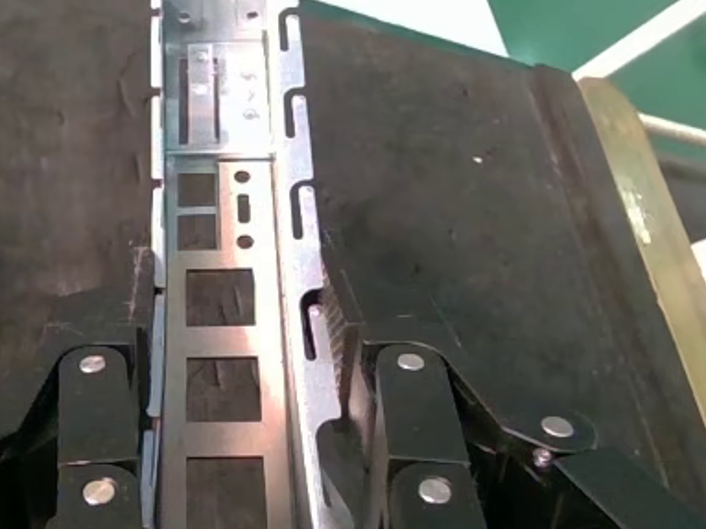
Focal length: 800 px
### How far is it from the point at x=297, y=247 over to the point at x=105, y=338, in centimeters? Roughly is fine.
Best guess: 5 cm.

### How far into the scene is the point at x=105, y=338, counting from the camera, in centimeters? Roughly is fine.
It's about 12 cm away.

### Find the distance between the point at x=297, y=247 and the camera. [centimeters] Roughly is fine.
The depth is 17 cm.

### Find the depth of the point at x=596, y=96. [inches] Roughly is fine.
Depth: 15 in.

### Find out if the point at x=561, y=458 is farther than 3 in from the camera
yes

